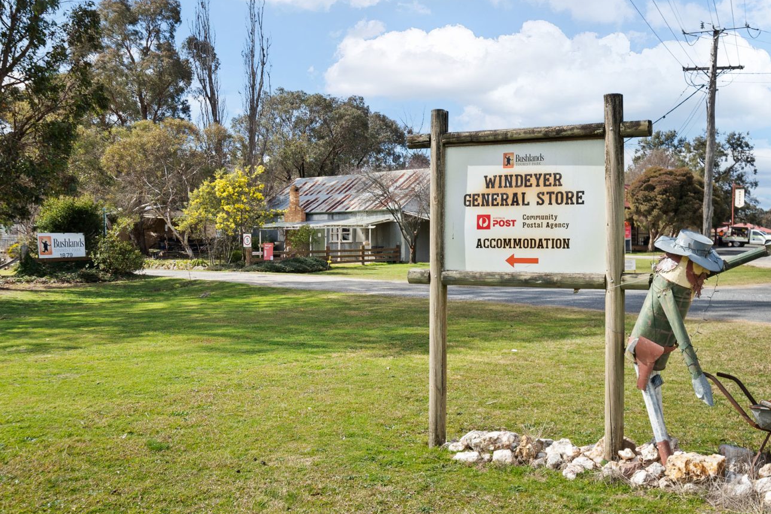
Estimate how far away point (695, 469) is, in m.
4.53
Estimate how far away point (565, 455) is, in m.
5.18
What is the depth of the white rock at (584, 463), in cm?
492.6
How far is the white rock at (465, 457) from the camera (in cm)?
518.4
